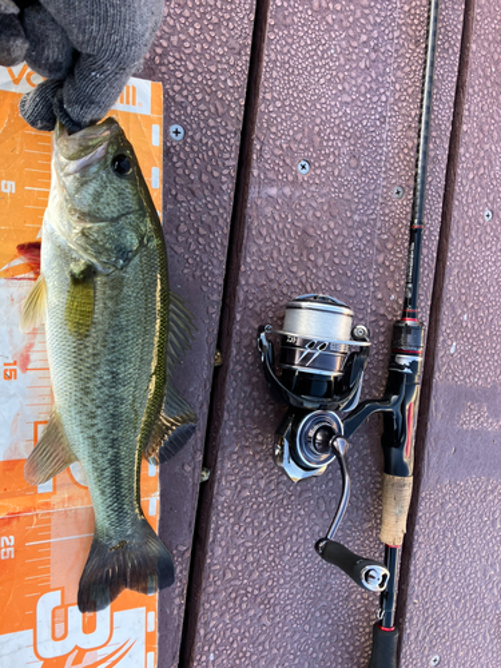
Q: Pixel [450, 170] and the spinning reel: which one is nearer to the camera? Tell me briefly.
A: the spinning reel
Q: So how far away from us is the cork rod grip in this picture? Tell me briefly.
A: Roughly 37.6cm.
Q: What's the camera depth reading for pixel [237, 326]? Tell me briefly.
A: About 35.7cm from the camera.
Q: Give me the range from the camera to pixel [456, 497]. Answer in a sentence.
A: Its depth is about 42.1cm.
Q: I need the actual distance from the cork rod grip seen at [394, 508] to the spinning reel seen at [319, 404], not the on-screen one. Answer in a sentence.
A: The distance is about 8.6cm.
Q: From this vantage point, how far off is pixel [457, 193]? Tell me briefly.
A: Roughly 41.0cm from the viewpoint.
